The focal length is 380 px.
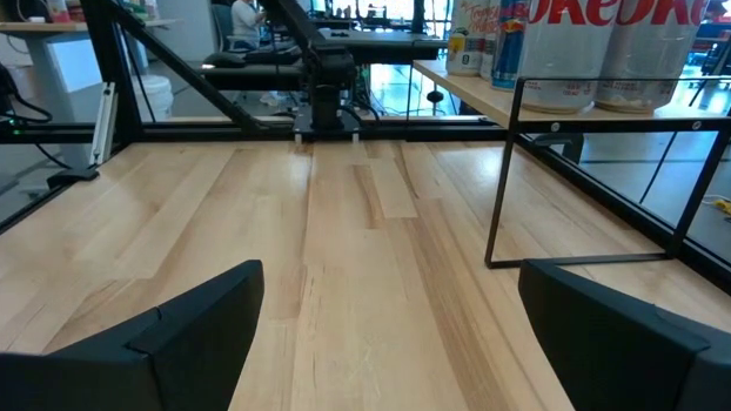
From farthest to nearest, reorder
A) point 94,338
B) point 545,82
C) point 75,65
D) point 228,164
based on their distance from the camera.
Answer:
point 75,65
point 228,164
point 545,82
point 94,338

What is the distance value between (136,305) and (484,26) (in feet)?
1.689

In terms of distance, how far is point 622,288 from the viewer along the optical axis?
376 millimetres

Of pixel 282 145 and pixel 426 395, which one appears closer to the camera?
pixel 426 395

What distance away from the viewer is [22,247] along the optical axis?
1.329 ft

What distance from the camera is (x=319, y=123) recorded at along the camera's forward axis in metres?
0.733

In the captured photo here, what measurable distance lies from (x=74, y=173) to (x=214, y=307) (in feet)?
2.065

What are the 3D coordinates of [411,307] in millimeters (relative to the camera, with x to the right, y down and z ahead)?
(42, 92, 345)

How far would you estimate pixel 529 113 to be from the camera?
334mm

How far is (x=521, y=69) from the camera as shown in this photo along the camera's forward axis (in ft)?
1.116

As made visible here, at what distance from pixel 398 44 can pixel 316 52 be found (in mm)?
489

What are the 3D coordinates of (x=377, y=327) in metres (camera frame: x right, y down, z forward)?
(0.010, 0.103, 0.322)

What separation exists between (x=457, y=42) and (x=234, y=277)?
1.840ft

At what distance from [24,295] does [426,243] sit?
0.395 m

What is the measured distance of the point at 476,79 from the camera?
52.0 centimetres

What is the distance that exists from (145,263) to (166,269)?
28 mm

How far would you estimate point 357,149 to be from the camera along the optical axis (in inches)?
27.59

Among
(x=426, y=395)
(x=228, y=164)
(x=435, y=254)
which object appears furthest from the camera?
(x=228, y=164)

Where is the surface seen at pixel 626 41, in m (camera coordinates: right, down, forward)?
(0.224, -0.141, 0.327)

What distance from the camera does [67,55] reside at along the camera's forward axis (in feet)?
6.682

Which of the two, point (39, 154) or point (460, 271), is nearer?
point (460, 271)

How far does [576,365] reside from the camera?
8.3cm
